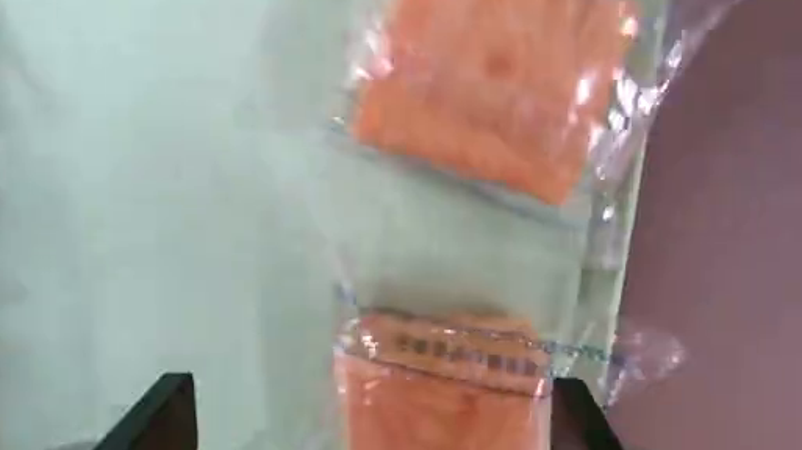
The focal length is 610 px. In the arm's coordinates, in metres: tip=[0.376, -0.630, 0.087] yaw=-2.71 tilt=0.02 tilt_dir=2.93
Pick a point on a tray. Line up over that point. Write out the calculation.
Tray: pixel (144, 217)
Where the gripper would land: (388, 287)
Gap right in the image ≈ -0.096 m
Gap up in the image ≈ 0.028 m
Image right, in the arm's axes = (cos(yaw), sin(yaw)) = (cos(-2.71), sin(-2.71)) = (-0.908, -0.418)
Image up, in the arm's axes = (-sin(yaw), cos(yaw)) = (0.418, -0.908)
Move = gap right × image right + gap up × image up = -0.096 × (-0.908, -0.418) + 0.028 × (0.418, -0.908) = (0.099, 0.015) m
Goal = tip + move = (0.376, -0.630) + (0.099, 0.015) = (0.475, -0.615) m
Length of the move = √(0.099² + 0.015²) = 0.100 m
Lined up before moving (within 0.02 m)? 0.100 ≥ 0.02, so no
